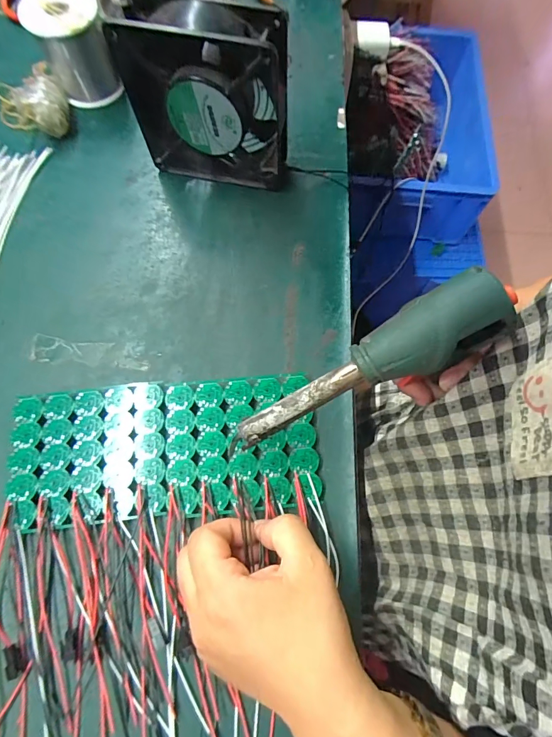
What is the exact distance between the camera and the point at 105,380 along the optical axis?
0.992ft

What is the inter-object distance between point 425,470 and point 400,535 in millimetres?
56

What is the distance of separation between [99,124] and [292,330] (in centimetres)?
29.6

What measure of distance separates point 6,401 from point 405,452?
0.301m

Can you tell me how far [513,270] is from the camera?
1458 mm

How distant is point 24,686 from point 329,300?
13.10 inches

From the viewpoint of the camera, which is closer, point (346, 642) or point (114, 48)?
point (346, 642)

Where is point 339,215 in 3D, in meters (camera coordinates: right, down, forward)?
(0.059, -0.141, 0.356)

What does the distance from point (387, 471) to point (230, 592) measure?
150 mm

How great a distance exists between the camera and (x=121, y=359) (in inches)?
12.18

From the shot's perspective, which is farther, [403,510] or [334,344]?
[334,344]

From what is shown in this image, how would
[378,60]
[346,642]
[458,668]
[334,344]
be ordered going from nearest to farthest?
1. [346,642]
2. [458,668]
3. [334,344]
4. [378,60]

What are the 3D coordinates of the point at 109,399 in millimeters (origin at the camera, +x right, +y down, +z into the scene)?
(-124, 24, 289)

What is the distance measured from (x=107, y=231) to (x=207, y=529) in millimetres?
272

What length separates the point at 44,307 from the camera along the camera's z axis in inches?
12.70

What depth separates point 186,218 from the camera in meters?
0.360

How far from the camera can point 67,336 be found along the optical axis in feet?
1.035

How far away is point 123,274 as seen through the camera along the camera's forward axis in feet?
1.100

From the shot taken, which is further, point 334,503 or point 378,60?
point 378,60

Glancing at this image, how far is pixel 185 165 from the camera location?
36.8 centimetres

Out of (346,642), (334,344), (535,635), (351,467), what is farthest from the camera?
(334,344)

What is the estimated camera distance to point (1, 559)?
255 mm

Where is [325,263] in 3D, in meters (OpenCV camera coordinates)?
(0.045, -0.092, 0.340)
